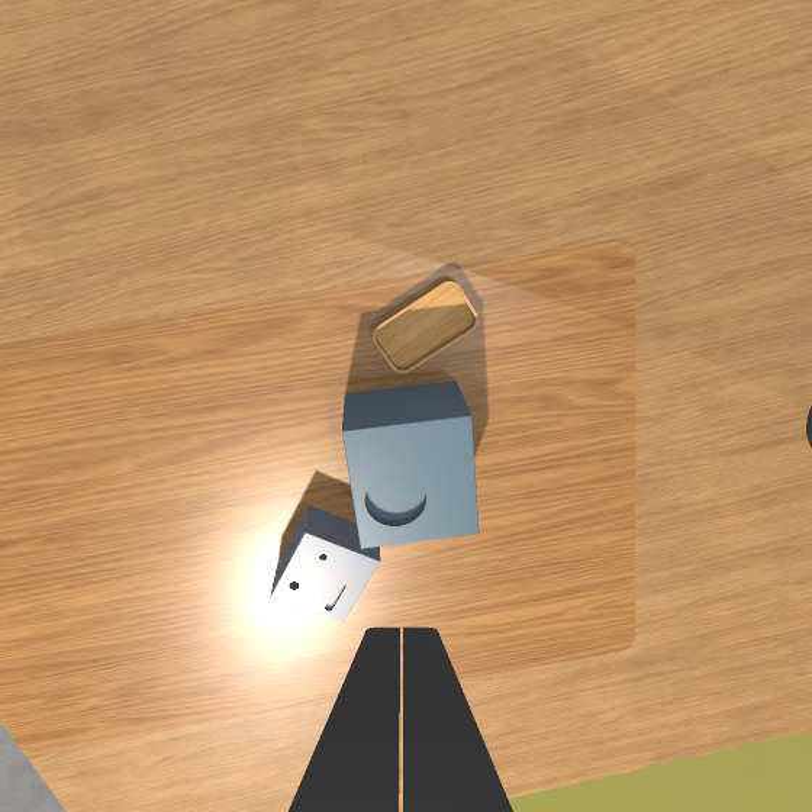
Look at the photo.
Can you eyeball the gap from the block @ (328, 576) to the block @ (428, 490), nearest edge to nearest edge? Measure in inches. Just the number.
0.8
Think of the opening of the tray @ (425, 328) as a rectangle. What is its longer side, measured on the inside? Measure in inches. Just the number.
2.4
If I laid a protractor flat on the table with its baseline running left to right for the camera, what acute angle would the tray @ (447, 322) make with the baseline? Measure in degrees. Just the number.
33
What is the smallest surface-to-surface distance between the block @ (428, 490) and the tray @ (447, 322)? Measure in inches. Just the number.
0.5
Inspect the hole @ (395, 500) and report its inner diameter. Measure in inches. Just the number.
1.5
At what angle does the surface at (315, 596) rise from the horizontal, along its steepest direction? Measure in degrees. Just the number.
0
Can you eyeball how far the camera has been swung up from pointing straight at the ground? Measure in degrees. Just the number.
23
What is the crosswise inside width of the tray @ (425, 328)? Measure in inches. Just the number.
1.3
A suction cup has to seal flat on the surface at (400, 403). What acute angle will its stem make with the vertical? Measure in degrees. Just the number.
90
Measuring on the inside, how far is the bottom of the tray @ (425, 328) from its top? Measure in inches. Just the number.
0.3
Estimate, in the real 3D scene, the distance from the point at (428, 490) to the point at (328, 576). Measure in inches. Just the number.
4.3
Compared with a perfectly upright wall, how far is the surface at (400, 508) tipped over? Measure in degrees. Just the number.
90
